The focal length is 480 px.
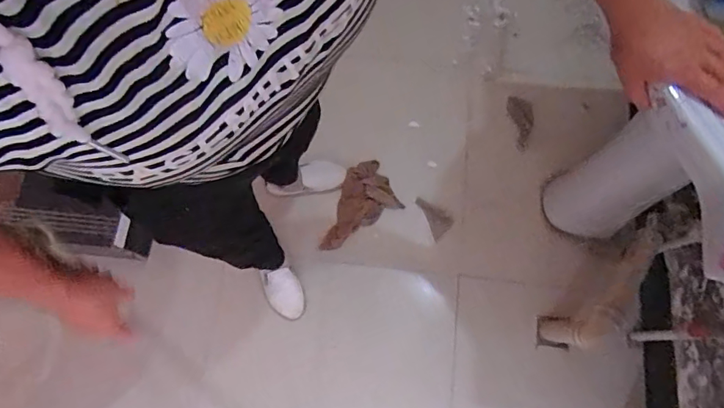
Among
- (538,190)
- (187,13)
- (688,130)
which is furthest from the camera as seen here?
(538,190)

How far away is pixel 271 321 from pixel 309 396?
0.21m

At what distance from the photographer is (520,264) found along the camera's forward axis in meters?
1.30

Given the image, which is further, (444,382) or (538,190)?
(538,190)

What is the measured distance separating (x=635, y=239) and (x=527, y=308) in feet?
1.03

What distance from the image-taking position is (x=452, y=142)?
55.96 inches

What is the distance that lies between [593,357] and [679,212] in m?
0.42

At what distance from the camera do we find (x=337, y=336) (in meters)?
1.25

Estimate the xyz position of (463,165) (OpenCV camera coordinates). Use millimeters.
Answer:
(299, -114, 1400)

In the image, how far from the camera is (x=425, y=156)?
4.621 feet

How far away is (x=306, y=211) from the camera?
132.3 cm

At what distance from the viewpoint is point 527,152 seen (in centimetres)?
141.3

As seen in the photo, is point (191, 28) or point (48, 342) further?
point (48, 342)

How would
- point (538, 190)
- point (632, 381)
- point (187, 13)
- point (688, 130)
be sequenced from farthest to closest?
point (538, 190)
point (632, 381)
point (688, 130)
point (187, 13)

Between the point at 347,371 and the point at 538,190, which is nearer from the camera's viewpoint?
the point at 347,371

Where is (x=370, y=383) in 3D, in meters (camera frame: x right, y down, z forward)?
(0.023, 0.464, 1.231)

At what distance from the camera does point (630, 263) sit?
1175 millimetres

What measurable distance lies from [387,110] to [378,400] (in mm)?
814

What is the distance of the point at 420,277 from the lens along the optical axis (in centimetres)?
132.3

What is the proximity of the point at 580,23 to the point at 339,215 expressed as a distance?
106.1cm

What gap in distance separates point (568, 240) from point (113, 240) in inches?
45.79

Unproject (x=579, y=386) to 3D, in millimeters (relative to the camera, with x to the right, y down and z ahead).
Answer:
(550, 463, 1204)

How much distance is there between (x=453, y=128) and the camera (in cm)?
143.5
